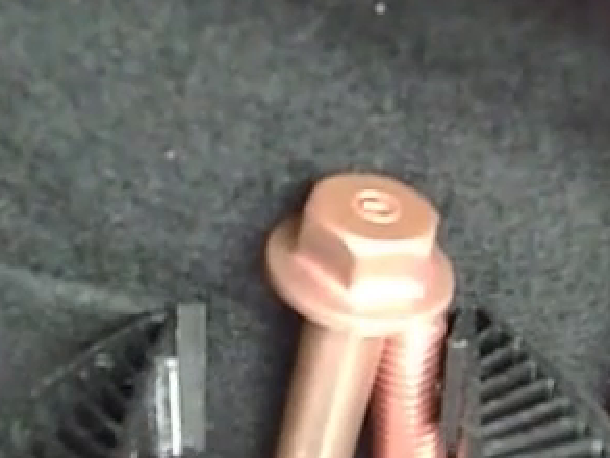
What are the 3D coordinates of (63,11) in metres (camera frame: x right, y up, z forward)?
(-0.025, 0.023, 0.097)

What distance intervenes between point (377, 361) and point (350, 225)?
0.064 feet

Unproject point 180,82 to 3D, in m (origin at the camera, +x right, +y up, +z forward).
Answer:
(-0.014, 0.016, 0.102)

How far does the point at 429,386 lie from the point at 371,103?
36mm

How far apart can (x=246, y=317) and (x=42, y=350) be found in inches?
1.02

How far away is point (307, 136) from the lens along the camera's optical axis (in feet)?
0.351

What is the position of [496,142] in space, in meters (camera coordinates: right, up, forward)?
(0.022, 0.010, 0.110)

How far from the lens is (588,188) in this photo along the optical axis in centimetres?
11.4

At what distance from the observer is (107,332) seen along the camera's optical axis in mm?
119

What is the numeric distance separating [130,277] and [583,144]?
0.056m

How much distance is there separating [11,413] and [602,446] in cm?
6.0

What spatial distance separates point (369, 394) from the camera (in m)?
0.118

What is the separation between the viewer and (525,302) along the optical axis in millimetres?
123

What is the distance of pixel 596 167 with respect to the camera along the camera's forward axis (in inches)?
4.44

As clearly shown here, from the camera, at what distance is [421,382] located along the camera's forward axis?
0.381ft

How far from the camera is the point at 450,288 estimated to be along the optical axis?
11.1 cm

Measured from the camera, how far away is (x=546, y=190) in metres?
0.114

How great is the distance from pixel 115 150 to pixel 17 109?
0.038 ft
